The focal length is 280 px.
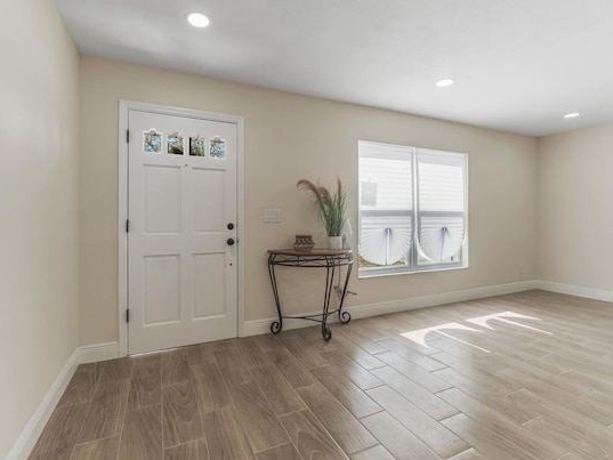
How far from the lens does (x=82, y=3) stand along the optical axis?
5.40 ft

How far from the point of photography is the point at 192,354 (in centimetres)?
236

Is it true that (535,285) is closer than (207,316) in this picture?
No

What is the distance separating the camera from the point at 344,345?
2.64 meters

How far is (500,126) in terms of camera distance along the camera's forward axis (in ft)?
14.1

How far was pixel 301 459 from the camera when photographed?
135 cm

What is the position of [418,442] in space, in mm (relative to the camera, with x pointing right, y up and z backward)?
(563, -1086, -1505)

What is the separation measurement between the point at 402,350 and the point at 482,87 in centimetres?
275

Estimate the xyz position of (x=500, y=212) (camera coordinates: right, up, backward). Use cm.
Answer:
(297, 27, -457)

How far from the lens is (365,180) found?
3493 mm

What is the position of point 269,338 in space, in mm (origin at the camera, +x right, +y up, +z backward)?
(-370, -1056, -2734)

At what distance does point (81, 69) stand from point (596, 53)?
418cm

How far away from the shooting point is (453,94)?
3.15m

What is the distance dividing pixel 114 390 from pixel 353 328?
2.19 metres

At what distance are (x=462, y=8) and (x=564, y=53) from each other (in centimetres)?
122

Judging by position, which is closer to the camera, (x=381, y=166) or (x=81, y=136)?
(x=81, y=136)

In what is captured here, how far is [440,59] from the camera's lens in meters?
2.46

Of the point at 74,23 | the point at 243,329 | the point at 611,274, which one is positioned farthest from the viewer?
the point at 611,274

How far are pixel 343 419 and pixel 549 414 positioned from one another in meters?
1.21

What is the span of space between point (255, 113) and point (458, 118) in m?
2.81

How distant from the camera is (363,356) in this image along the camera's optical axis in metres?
2.43

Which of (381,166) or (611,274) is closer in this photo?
(381,166)

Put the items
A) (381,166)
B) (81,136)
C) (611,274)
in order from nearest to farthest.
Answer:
(81,136)
(381,166)
(611,274)
